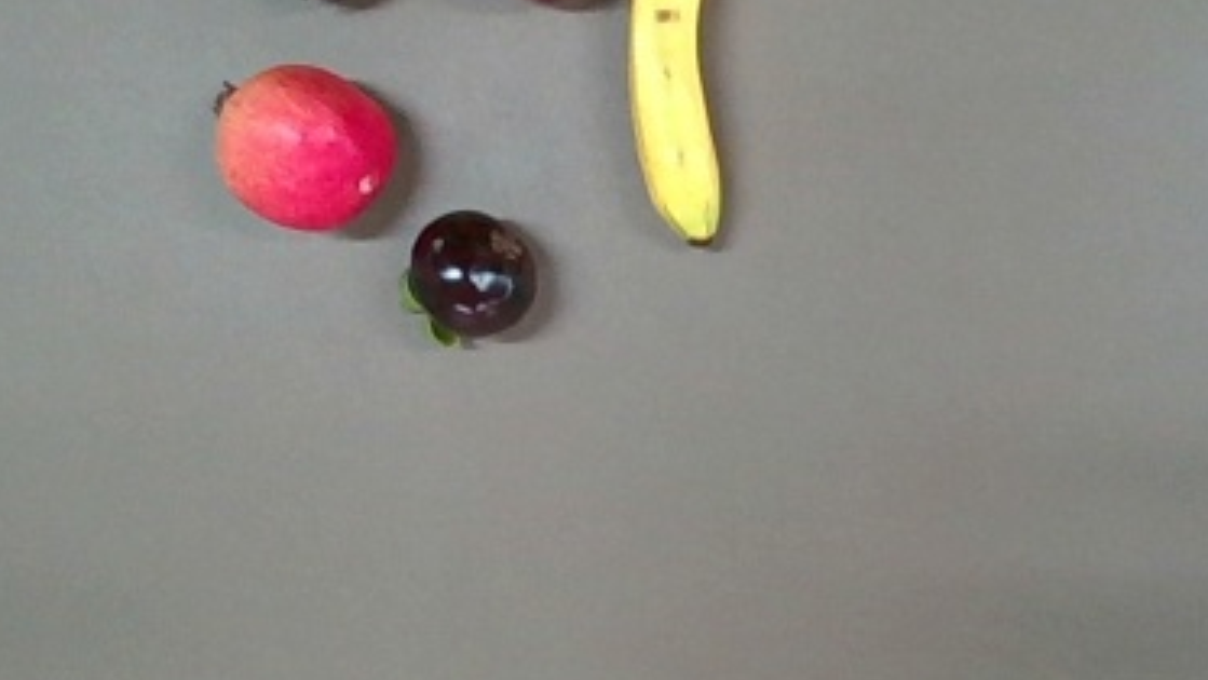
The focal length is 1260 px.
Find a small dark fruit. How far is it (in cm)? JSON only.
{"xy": [474, 263], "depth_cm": 58.6}
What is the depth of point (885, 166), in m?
0.615
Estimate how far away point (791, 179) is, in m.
0.619
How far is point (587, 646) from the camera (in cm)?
64.3
